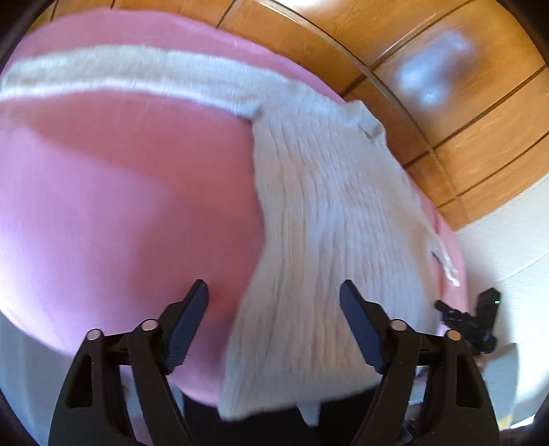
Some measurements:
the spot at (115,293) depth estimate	93 millimetres
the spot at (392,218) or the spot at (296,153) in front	the spot at (296,153)
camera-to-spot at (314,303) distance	165 millimetres
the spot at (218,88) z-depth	213 millimetres
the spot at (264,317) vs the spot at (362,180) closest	the spot at (264,317)
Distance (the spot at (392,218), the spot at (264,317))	262 millimetres
